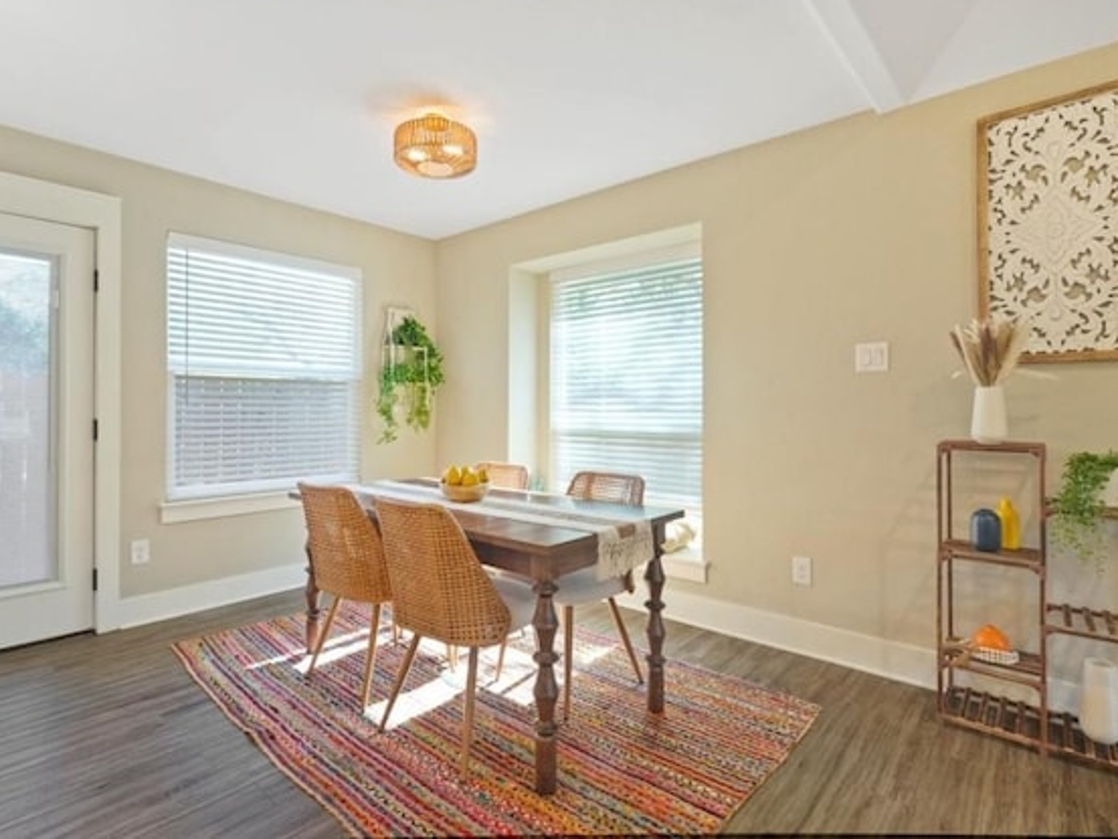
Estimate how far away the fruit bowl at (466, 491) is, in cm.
257.0
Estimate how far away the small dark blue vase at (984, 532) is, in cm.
215.6
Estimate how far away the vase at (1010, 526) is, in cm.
218.0
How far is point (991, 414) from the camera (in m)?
2.14
